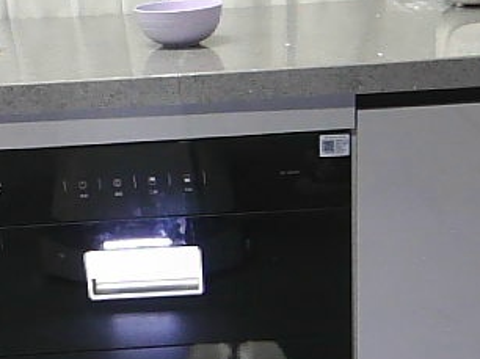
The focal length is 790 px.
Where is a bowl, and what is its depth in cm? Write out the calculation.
Position in the image: (171, 21)
Edges: (138, 22), (217, 22)
Apparent size = 217 - 138 = 79 px
True size ~ 11.2 cm
Distance = focal length * true size / apparent size = 790 * 11.2 / 79 = 112.0 cm
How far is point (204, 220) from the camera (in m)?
1.078
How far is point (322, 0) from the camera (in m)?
1.585
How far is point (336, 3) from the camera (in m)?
1.532
